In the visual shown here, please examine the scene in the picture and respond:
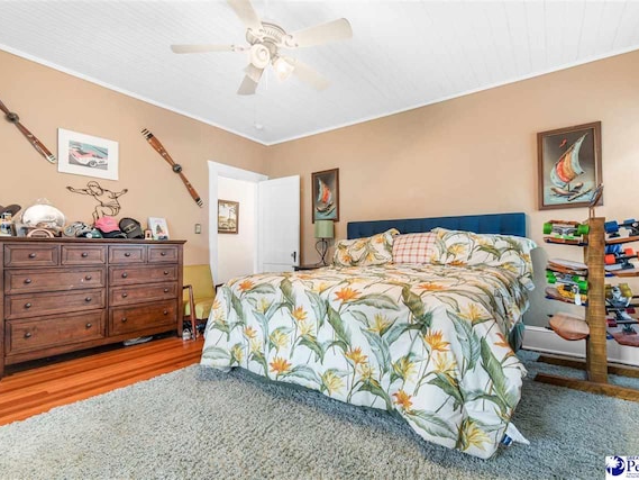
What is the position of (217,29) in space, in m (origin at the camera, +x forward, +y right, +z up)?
(2.52, -0.78, 1.60)

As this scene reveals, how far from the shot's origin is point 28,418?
1.79m

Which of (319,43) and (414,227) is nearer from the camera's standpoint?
(319,43)

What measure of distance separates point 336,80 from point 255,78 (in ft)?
3.94

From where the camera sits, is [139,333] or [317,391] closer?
[317,391]

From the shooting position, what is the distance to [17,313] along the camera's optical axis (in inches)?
97.0

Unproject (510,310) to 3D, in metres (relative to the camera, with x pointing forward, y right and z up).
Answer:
(2.03, 1.16, -0.43)

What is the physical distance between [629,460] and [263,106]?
4025 mm

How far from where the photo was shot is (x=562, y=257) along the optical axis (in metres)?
3.08

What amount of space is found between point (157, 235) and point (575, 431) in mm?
3811

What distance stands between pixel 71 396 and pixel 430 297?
7.51ft

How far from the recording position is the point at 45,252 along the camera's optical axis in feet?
8.56

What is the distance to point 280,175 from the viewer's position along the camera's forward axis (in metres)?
5.11

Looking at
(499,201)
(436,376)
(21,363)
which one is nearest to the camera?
(436,376)

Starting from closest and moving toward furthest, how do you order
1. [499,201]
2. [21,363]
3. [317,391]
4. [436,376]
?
[436,376], [317,391], [21,363], [499,201]

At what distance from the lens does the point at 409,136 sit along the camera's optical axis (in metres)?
3.95

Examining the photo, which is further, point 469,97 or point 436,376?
point 469,97

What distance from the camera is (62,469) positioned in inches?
54.3

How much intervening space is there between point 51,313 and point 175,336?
46.1 inches

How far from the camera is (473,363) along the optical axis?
1435 millimetres

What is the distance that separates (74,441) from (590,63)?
15.1ft

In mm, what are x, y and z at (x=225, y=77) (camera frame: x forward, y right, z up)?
(3232, -924, 1593)

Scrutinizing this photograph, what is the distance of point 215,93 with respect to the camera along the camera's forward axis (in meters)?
3.59
